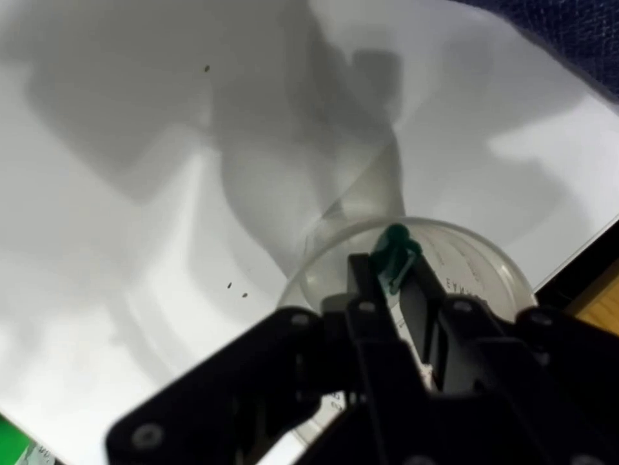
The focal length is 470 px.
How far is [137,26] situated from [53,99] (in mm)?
56

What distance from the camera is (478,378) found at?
99 mm

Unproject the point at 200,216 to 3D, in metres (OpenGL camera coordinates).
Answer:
(-0.058, 0.008, -0.251)

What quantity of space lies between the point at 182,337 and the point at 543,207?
21.4 cm

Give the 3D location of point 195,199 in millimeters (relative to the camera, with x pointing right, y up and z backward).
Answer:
(-60, 18, -249)

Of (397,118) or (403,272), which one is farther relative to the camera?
(397,118)

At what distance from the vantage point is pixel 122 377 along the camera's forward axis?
0.26 meters

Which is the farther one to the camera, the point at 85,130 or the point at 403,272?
the point at 85,130

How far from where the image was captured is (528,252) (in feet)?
0.89

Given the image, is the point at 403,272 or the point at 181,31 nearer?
the point at 403,272

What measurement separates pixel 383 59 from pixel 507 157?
0.09 m

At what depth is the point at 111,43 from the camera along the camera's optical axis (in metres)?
0.23

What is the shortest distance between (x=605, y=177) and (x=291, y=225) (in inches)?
6.96

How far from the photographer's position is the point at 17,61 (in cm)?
23.0

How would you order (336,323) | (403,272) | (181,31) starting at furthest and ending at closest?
(181,31)
(403,272)
(336,323)

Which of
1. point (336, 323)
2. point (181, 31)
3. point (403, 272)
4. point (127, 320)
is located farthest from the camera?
point (127, 320)

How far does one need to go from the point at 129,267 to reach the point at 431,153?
0.568ft

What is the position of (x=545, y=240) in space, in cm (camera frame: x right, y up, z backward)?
(13.3, -0.5, -27.1)

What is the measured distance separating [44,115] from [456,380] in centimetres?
22.8

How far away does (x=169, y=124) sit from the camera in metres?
0.24

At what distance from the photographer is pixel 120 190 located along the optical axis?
24.5cm

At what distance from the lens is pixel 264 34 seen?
23.9cm

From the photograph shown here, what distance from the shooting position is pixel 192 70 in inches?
9.39
